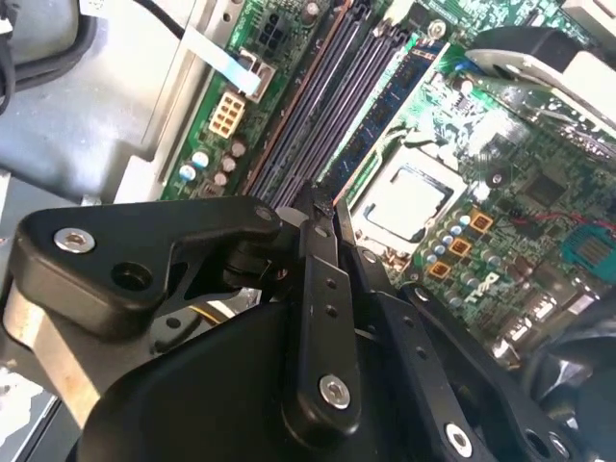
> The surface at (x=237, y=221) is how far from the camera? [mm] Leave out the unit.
101
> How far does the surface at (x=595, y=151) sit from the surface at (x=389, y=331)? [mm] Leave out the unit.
139
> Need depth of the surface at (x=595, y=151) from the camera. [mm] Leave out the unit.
160
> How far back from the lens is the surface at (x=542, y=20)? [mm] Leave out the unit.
171
